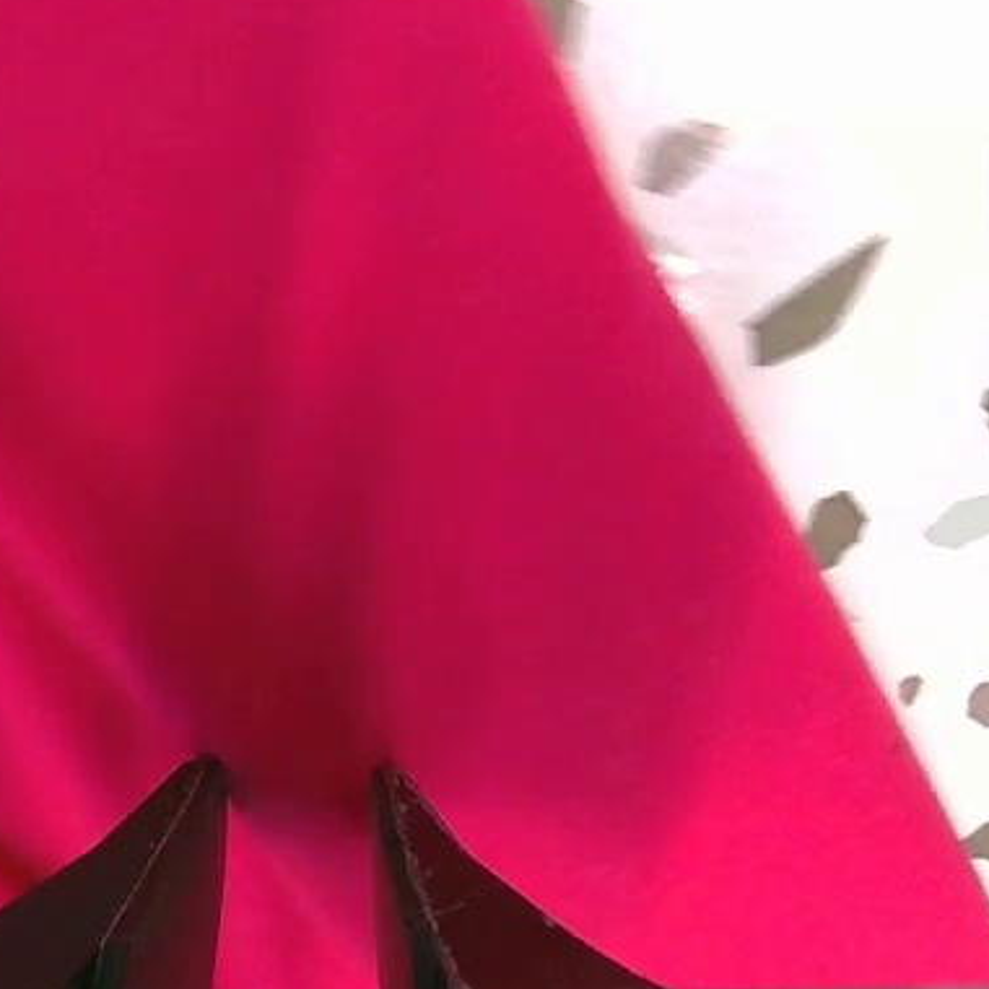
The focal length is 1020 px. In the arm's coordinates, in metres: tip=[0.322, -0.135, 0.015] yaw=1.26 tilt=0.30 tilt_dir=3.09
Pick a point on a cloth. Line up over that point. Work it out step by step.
Cloth: pixel (50, 390)
Where the gripper would land: (300, 756)
Offset right in the image ≈ -0.030 m
Offset up in the image ≈ 0.055 m
Image right, in the arm's axes = (cos(yaw), sin(yaw)) = (cos(1.26), sin(1.26)) = (0.306, 0.952)
Image up, in the arm's axes = (-sin(yaw), cos(yaw)) = (-0.952, 0.306)
Move = offset right × image right + offset up × image up = -0.030 × (0.306, 0.952) + 0.055 × (-0.952, 0.306) = (-0.062, -0.012) m
Target = tip + move = (0.322, -0.135) + (-0.062, -0.012) = (0.260, -0.147) m
Distance to move = √((-0.062)² + (-0.012)²) = 0.063 m
Lined up to begin with (within 0.02 m)? 0.063 ≥ 0.02, so no
